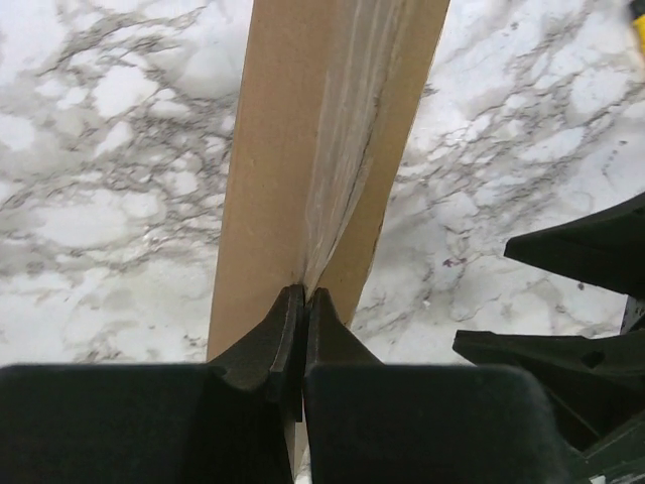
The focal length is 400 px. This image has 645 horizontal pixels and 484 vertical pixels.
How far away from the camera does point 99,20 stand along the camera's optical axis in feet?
1.138

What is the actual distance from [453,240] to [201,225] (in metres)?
0.247

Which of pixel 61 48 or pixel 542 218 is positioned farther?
pixel 542 218

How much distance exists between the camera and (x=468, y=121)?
0.390 meters

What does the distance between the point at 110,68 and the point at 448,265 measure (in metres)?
0.368

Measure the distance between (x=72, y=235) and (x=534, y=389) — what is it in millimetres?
411

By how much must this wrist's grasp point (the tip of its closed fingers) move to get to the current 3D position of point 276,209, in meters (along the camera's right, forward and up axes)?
(-0.013, 0.013, 0.034)

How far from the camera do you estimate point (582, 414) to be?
0.187 metres

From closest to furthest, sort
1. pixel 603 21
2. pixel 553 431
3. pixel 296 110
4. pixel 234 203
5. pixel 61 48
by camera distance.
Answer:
pixel 553 431 → pixel 296 110 → pixel 234 203 → pixel 61 48 → pixel 603 21

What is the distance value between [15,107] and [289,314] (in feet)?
1.246

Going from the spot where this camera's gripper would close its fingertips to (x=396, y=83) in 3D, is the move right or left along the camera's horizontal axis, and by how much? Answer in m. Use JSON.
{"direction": "right", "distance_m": 0.031}

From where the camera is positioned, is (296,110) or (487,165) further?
(487,165)

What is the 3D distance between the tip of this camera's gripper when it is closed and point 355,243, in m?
0.034

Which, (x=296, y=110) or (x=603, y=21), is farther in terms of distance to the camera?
(x=603, y=21)

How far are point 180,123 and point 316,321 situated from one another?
31.7cm

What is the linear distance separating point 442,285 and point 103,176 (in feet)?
1.118

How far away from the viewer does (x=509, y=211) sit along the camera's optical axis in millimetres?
402

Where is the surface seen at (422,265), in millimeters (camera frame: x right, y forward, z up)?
(97, 397, -19)

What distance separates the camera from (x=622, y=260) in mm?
238

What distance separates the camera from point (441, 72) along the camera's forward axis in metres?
0.384

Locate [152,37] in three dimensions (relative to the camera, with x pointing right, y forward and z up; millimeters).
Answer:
(-156, 353, 189)

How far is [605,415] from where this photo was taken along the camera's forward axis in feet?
0.589

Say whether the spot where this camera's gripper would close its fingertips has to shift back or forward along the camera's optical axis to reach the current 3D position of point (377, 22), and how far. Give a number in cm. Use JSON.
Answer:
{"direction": "back", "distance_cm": 2.7}

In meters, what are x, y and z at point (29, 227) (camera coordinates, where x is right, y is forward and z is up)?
(-0.268, 0.354, 0.018)

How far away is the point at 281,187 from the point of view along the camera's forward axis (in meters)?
0.159

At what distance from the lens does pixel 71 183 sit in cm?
35.4

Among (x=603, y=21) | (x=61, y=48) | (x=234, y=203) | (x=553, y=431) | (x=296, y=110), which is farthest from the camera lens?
(x=603, y=21)
